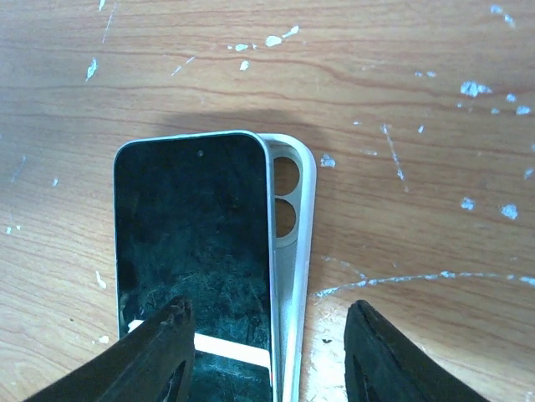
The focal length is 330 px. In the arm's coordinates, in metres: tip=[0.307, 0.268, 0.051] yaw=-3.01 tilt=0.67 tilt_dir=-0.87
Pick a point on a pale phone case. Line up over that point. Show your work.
Pale phone case: pixel (292, 247)
Going straight down, the gripper lands at: (306, 289)
Offset right in the image: about -0.006 m
Offset up in the image: about 0.016 m
Image right, in the arm's axes = (cos(yaw), sin(yaw)) = (cos(-3.01), sin(-3.01)) = (-0.991, -0.131)
Image up, in the arm's axes = (-sin(yaw), cos(yaw)) = (0.131, -0.991)
Move = offset right * image right + offset up * image up = -0.006 * (-0.991, -0.131) + 0.016 * (0.131, -0.991) = (0.008, -0.015) m
Target = tip + move = (0.307, 0.268) + (0.008, -0.015) = (0.315, 0.253) m
Length of the move = sqrt(0.008^2 + (-0.015)^2) = 0.017 m
Lined up before moving (within 0.02 m)? 0.017 < 0.02, so yes
